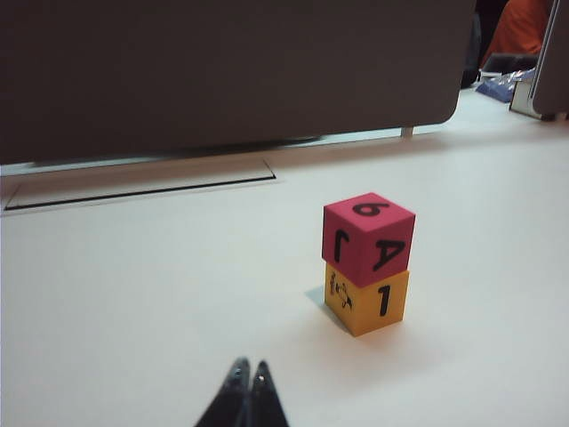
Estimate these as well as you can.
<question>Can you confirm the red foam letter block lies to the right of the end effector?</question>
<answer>yes</answer>
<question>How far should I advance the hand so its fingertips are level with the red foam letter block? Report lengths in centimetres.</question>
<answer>18.2 cm</answer>
